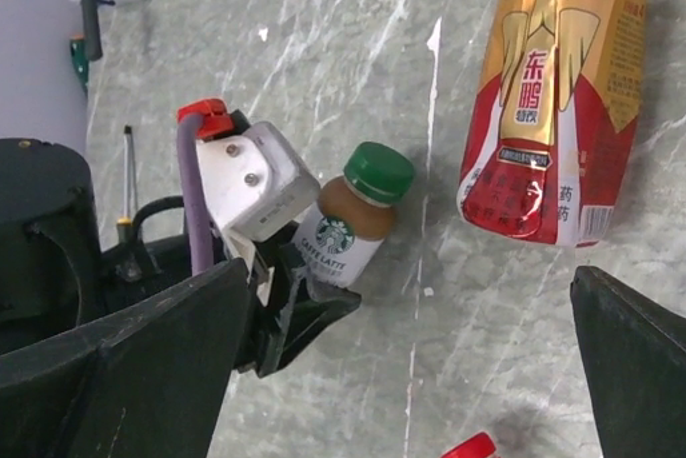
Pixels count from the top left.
Operator: From this camera angle, which side of the green cap at pixel (378, 168) should you search to find the bottle at pixel (550, 136): left or right?
Robot: right
Operator: To start with the leftmost of the two items in the image, which should the arm pick up, the bottle at pixel (550, 136) or the green cap at pixel (378, 168)?
Robot: the green cap
